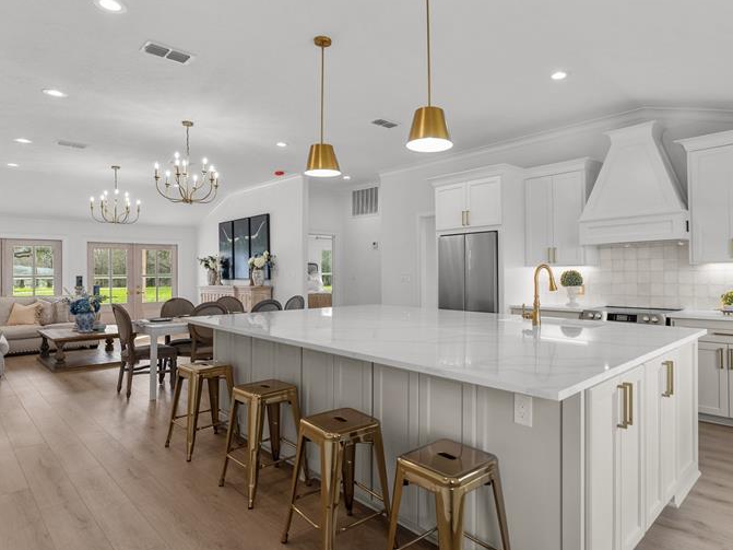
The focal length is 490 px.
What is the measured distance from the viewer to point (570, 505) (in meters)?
1.64

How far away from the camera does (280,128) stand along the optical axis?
5.41m

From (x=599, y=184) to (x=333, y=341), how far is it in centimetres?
338

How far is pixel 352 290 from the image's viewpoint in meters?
9.35

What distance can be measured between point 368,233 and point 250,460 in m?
6.68

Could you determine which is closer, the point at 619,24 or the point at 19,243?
the point at 619,24

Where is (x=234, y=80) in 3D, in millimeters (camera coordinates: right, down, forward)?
(-1050, -1566, 4054)

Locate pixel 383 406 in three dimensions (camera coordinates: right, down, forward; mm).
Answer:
(94, 652, 2398)

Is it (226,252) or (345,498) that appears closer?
(345,498)

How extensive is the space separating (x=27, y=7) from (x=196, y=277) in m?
8.78

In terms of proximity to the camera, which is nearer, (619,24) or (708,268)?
(619,24)

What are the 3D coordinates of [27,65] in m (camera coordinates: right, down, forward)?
(-2.50, -1.56, 3.85)

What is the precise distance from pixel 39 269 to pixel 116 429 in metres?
7.24

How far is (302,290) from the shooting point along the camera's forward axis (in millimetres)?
7917

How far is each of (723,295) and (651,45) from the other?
226 cm

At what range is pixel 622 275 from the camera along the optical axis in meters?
4.75

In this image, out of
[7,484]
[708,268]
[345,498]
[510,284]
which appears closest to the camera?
[345,498]

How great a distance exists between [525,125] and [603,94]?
992mm

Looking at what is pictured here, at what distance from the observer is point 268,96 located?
442 cm

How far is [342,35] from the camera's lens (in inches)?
127

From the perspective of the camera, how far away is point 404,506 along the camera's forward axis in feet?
7.55

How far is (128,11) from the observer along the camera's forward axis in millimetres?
3021

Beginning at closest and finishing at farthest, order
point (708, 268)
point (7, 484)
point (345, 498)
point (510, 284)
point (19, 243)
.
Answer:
1. point (345, 498)
2. point (7, 484)
3. point (708, 268)
4. point (510, 284)
5. point (19, 243)
